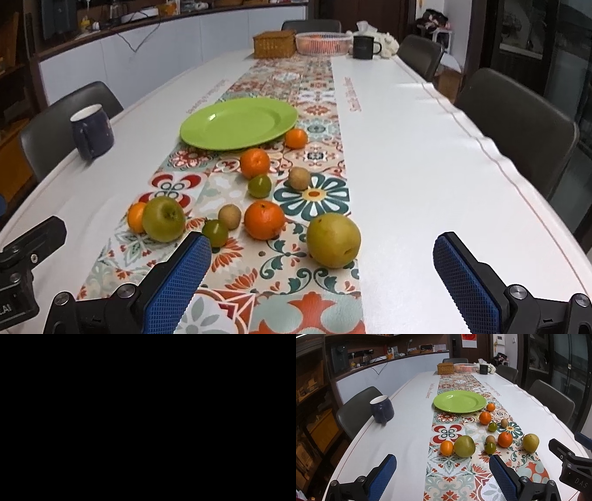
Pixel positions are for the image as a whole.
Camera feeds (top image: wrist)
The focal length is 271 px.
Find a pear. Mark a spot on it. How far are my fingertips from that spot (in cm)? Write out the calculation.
Where the fingertips would meet: at (324, 227), depth ≈ 12.9 cm
Pear: at (333, 240), depth ≈ 21.7 cm
Ahead = object depth - fingertip depth = 21.7 - 12.9 = 8.8 cm
Right of the fingertips ≈ 0.8 cm
Down from the fingertips ≈ 3.6 cm
Distance = √(ahead² + right² + down²) = √(8.8² + 0.8² + 3.6²) = 9.5 cm
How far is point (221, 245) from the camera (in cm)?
24.5
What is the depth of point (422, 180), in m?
0.355
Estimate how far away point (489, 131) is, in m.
0.489
